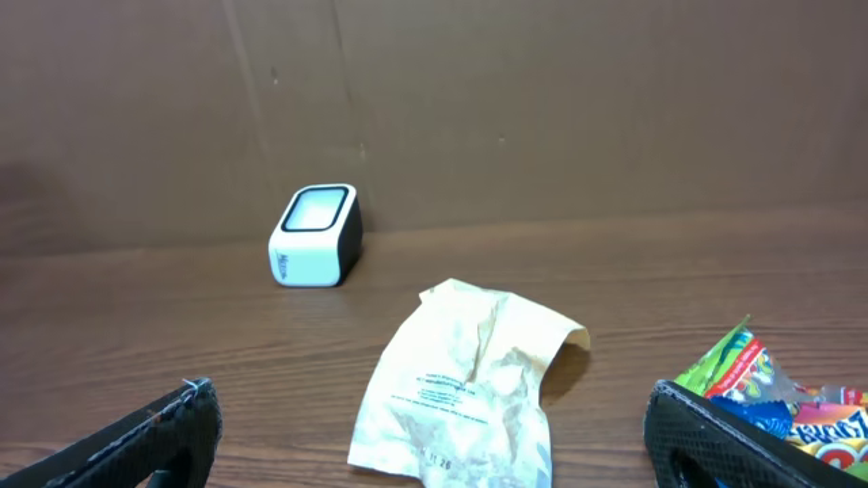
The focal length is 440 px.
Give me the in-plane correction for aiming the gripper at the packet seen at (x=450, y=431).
right 1.2 cm, down 14.5 cm
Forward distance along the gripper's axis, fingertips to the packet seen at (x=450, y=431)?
~12.4 cm
